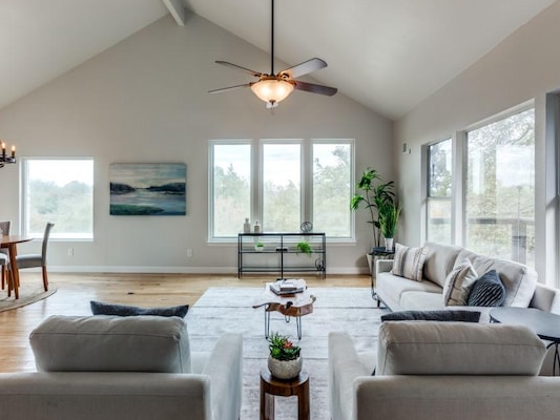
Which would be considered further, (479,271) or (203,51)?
(203,51)

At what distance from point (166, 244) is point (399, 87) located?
4.52 m

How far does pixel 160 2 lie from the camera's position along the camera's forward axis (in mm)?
5323

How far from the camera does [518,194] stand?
115 inches

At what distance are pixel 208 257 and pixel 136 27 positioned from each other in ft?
13.6

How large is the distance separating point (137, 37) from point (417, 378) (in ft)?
21.5

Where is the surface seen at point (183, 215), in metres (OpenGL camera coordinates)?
(-1.70, -0.09, -5.93)

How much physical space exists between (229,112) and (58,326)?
502 cm

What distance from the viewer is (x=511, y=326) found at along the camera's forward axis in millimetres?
1232

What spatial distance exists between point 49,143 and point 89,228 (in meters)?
1.65

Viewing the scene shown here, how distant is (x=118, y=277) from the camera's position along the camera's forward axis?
5.67m

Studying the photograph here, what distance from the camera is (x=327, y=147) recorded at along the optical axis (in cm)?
590

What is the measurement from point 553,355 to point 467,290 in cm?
59

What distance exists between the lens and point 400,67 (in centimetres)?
398

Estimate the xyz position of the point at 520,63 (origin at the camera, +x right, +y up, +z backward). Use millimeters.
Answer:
(1958, 1196, -2659)

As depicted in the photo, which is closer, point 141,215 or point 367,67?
point 367,67

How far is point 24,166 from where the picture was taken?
6033 millimetres

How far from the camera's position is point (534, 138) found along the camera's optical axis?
2.65m

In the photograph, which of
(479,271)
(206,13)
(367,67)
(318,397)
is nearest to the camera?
(318,397)

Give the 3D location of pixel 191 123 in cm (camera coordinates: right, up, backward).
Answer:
(-155, 153, -585)

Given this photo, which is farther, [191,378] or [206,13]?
[206,13]

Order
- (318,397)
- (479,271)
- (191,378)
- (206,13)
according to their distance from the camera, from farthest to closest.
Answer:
(206,13), (479,271), (318,397), (191,378)

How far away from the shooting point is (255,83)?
2.85 metres
